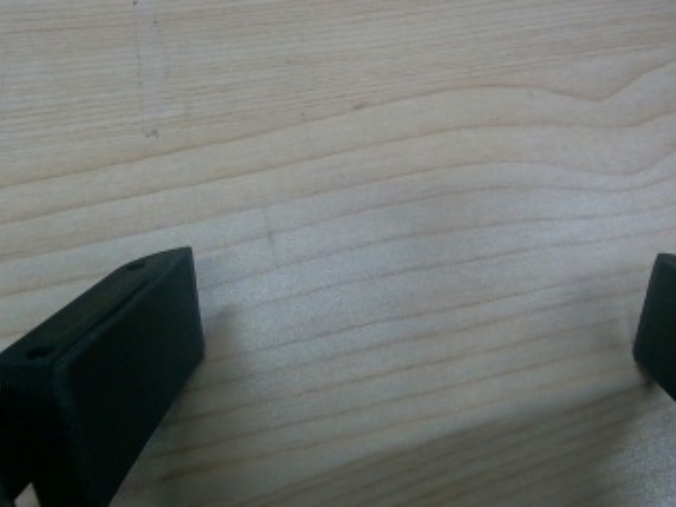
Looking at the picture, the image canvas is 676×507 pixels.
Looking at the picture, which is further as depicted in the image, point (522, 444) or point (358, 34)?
point (358, 34)

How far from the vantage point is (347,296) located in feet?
0.34

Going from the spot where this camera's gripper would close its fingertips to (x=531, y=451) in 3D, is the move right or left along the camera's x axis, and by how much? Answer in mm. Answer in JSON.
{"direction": "right", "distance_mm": 20}

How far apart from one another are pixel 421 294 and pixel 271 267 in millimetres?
36

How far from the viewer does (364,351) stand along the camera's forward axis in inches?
3.93

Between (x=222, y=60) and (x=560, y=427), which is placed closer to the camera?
(x=560, y=427)

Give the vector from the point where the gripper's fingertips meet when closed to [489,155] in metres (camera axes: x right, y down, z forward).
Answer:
(0.021, -0.034, 0.006)

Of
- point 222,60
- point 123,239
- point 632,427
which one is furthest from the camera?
point 222,60

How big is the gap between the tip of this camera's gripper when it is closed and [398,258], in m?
0.009

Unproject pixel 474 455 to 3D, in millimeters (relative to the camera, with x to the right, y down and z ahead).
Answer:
(27, 40, 89)

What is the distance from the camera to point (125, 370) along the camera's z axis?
0.230ft

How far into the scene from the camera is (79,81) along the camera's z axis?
0.14 meters

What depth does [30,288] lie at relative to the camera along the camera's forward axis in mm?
112

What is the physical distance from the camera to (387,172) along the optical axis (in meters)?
0.12

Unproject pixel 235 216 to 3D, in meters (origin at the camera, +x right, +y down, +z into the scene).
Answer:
(-0.025, -0.009, 0.116)

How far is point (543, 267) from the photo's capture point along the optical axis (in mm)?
104

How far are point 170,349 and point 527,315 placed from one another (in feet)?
0.24

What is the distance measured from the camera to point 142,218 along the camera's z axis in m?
0.12

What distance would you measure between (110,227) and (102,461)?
67 mm

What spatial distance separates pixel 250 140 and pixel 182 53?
0.133 ft

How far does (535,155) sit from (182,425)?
0.11 m

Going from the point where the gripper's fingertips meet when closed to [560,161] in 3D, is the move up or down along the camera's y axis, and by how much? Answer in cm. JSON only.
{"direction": "up", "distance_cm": 3.2}

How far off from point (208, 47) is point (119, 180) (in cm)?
5.0

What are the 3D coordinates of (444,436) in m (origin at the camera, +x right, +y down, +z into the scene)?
(0.022, 0.037, 0.091)

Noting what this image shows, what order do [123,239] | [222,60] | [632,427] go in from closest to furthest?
[632,427]
[123,239]
[222,60]

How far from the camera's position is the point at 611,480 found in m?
0.09

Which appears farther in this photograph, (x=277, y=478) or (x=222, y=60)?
(x=222, y=60)
